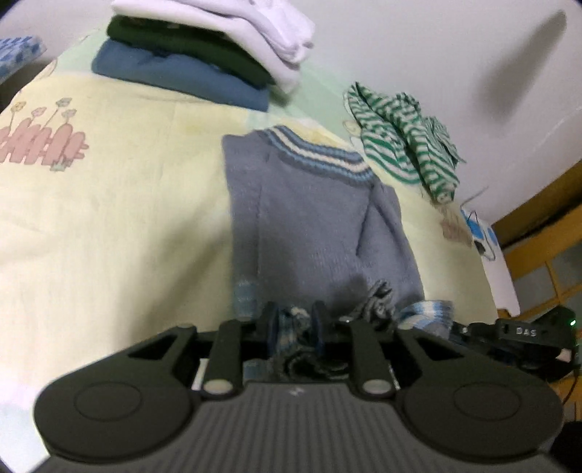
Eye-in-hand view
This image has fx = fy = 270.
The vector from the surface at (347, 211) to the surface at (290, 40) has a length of 206 millimetres.
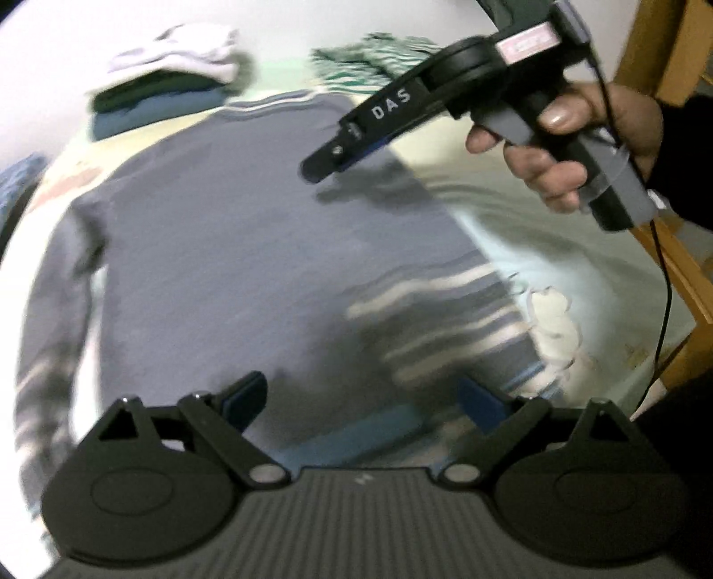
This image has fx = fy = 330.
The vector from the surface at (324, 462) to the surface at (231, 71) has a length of 520 millimetres.
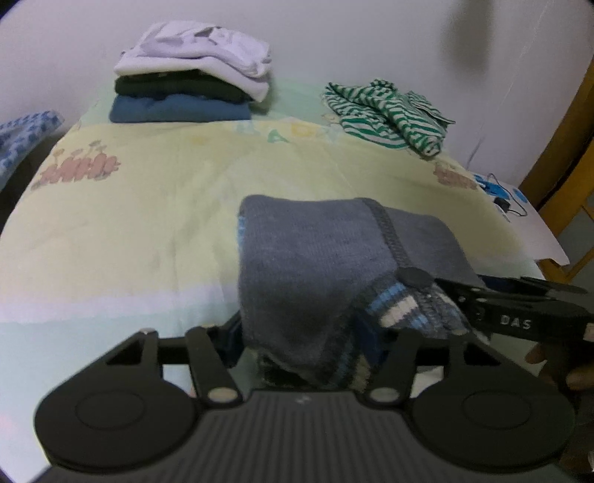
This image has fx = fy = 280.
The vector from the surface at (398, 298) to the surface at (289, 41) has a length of 594 millimetres.
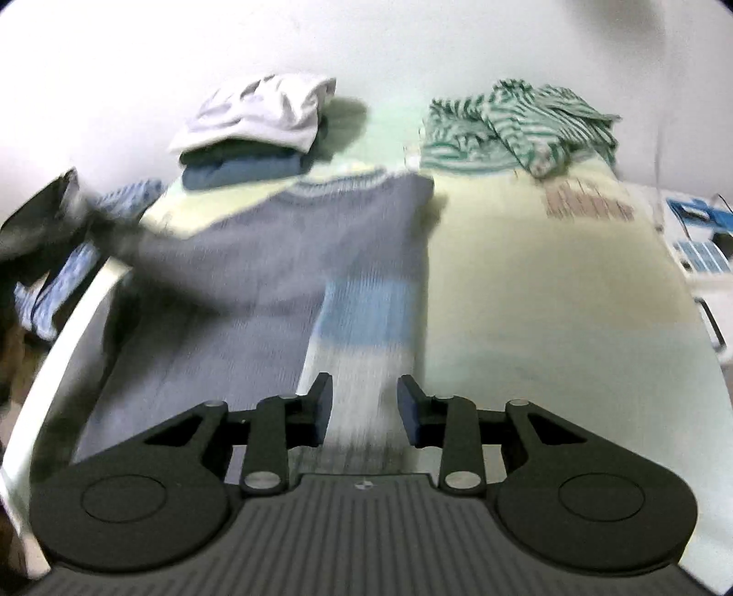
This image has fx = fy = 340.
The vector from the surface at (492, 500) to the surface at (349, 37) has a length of 668 millimetres.
